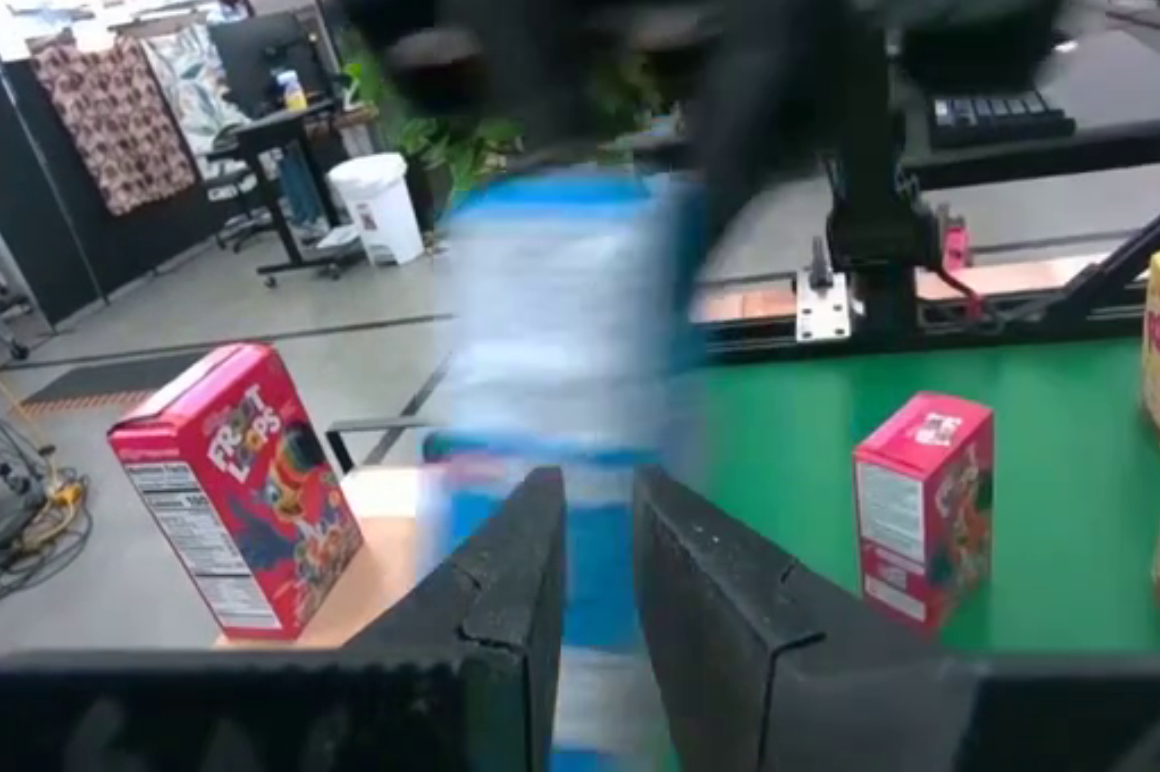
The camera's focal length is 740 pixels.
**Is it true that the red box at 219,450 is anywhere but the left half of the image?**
no

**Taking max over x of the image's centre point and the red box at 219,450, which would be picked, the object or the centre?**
the centre

